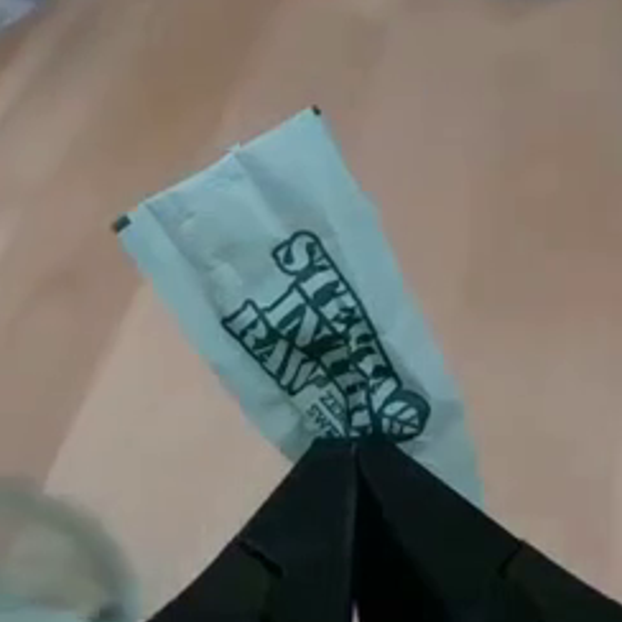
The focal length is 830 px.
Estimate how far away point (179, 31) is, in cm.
32.4
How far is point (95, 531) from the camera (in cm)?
20.6
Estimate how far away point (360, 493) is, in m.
0.09
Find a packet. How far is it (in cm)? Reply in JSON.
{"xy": [302, 325], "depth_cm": 10.3}
